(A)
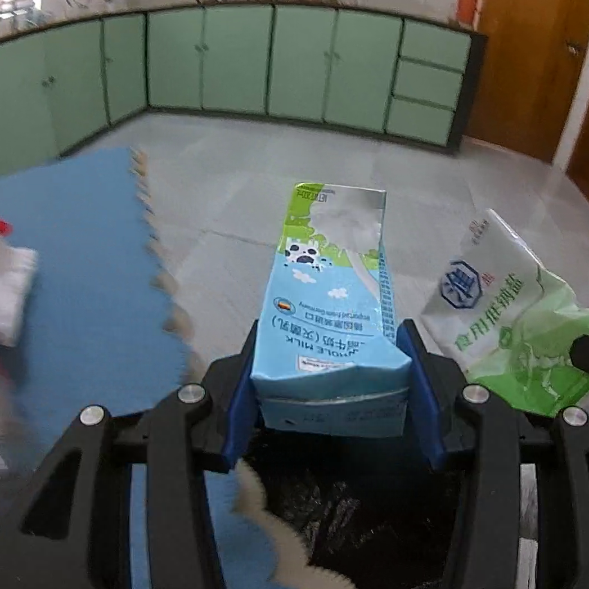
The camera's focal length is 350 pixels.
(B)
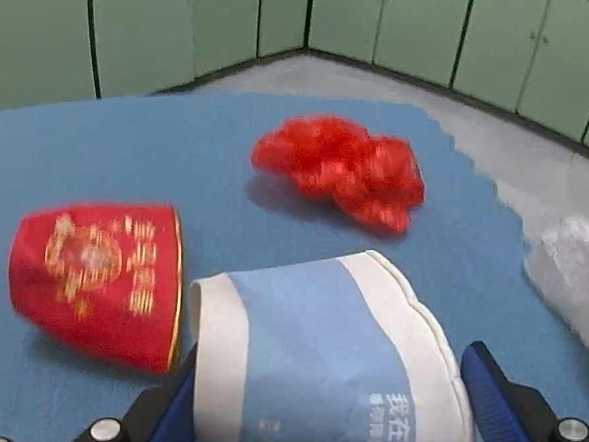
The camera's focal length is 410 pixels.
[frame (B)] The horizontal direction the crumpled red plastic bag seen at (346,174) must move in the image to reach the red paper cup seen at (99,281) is left.
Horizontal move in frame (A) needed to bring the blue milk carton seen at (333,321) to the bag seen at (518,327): right.
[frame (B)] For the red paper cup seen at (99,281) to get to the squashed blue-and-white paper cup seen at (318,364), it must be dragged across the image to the right.
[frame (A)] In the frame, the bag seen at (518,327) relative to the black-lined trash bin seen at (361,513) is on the right.
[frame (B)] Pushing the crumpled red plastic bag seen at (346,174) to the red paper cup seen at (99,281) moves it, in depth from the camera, closer
